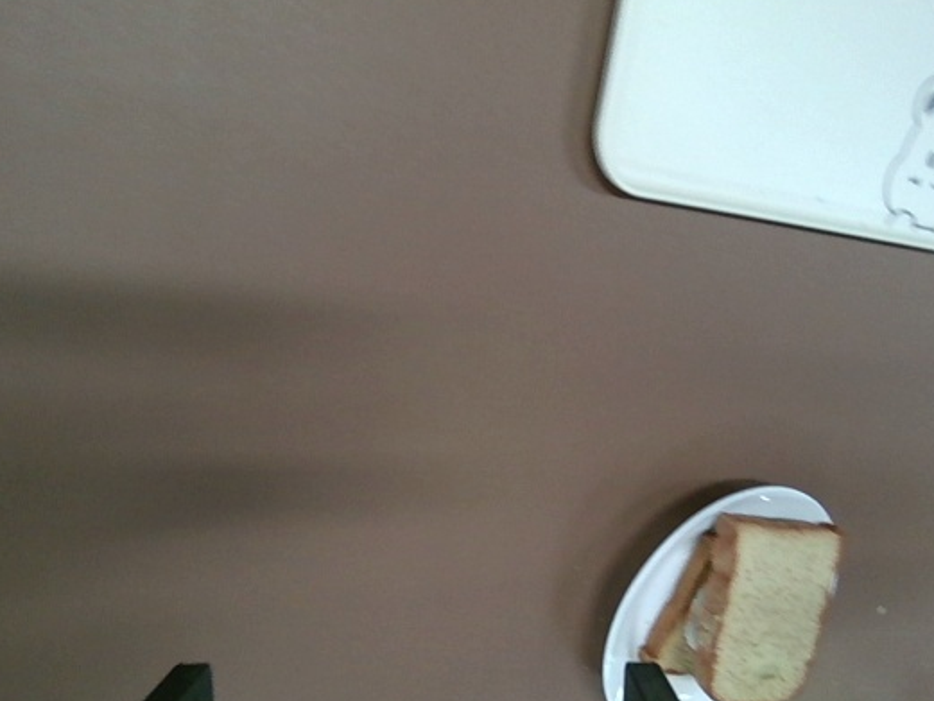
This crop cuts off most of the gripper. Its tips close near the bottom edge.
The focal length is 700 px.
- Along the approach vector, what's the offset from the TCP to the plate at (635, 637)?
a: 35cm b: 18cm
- a: 35cm
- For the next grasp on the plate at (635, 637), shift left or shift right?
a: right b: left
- a: right
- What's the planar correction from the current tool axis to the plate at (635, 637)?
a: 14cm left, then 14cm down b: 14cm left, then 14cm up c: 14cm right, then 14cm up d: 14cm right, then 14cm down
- d: 14cm right, then 14cm down
